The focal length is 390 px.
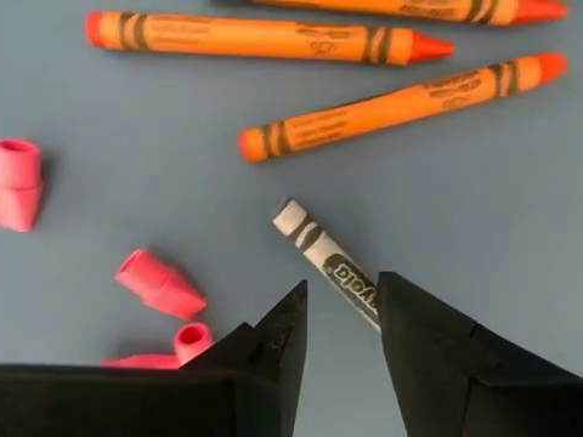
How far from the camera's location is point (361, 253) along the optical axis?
0.388 feet

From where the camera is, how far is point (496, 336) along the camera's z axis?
68 mm

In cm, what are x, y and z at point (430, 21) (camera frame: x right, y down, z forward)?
(3.8, -5.4, 10.7)

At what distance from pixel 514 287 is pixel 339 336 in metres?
0.057

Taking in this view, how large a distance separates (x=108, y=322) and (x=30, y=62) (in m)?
0.078

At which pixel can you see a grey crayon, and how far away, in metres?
(324, 257), 0.111 metres

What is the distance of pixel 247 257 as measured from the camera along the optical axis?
0.119 meters

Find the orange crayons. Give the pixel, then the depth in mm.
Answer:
[392,112], 105 mm

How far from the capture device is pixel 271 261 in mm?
119

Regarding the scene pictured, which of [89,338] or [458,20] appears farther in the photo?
[89,338]

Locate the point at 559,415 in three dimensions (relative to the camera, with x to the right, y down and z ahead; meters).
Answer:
(0.028, 0.021, 0.040)

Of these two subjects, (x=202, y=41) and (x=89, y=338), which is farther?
(x=89, y=338)

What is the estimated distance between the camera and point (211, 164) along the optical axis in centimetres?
11.4

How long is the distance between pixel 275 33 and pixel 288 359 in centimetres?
8.0

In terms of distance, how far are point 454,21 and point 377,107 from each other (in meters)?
0.033

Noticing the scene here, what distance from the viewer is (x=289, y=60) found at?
109mm

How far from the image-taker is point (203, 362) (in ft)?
0.195

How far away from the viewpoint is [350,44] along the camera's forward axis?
0.100 metres
